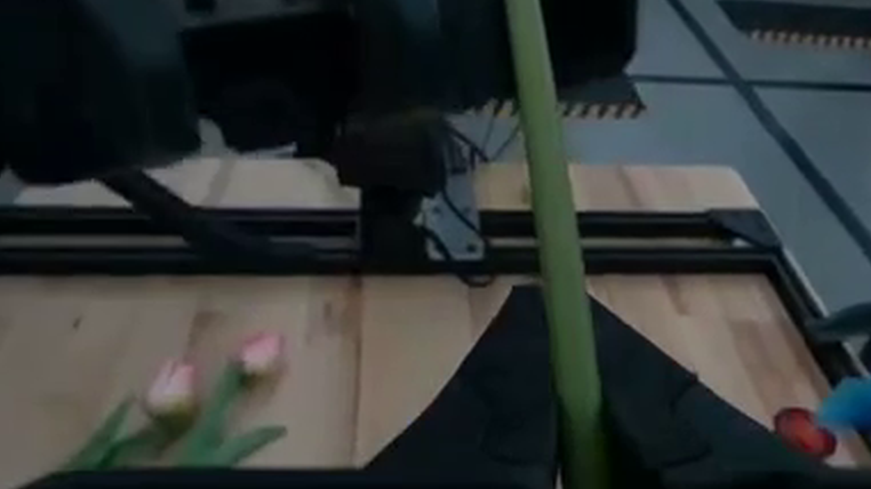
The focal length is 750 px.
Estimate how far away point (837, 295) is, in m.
1.901
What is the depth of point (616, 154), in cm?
235.2
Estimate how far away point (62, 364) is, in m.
0.556
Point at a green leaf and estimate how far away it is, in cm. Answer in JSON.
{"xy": [254, 439], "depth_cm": 51.9}
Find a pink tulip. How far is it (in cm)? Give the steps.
Pixel: (168, 403)
Edge pixels: (170, 362), (170, 428)
Size in pixels = 428 - 362 = 66 px
True size ≈ 4.8 cm
Depth = focal length * true size / size in pixels = 750 * 4.8 / 66 = 54.5 cm
